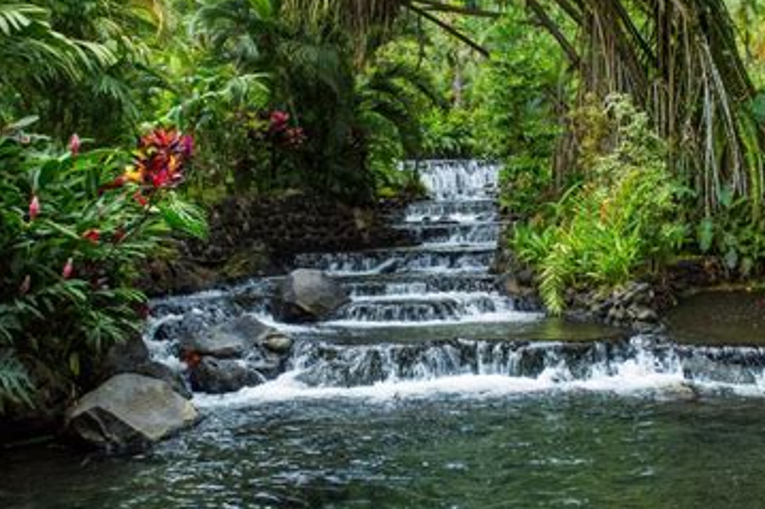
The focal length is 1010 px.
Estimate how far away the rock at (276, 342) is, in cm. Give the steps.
Endpoints: (260, 337), (291, 349)
Actual span ≈ 30.2 cm
Span in the image = √((291 - 260)² + (349 - 337)²) = 33 px
Distance = focal length × actual span / span in the image = 1010 × 30.2 / 33 = 924.3 cm
